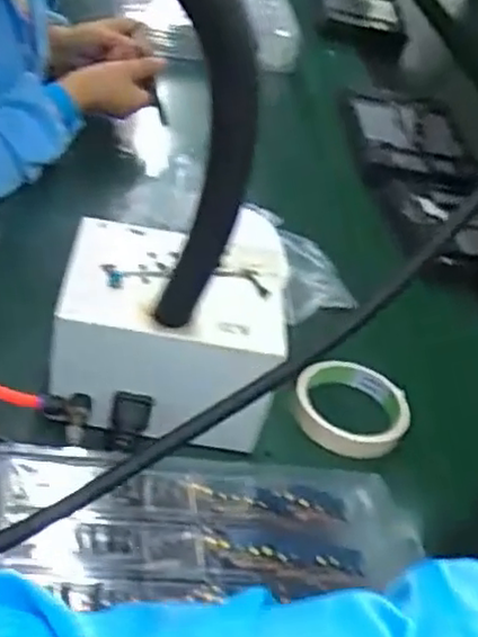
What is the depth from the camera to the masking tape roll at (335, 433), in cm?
61.6
